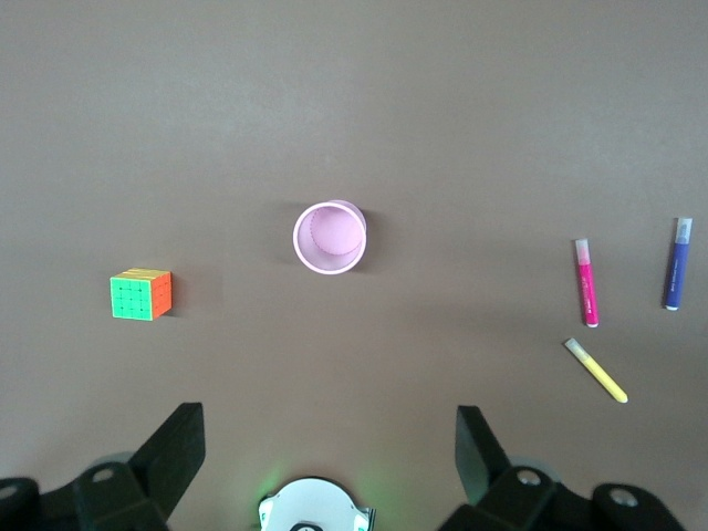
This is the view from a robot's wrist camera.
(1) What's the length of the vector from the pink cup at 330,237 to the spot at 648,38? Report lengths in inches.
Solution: 18.9 inches
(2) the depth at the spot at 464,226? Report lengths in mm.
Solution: 606 millimetres
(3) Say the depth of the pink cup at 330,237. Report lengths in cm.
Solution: 61.6 centimetres
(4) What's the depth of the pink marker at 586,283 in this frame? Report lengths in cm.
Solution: 60.6 centimetres
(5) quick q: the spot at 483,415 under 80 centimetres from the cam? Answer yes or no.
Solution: yes
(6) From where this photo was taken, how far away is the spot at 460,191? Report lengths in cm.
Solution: 59.6 centimetres
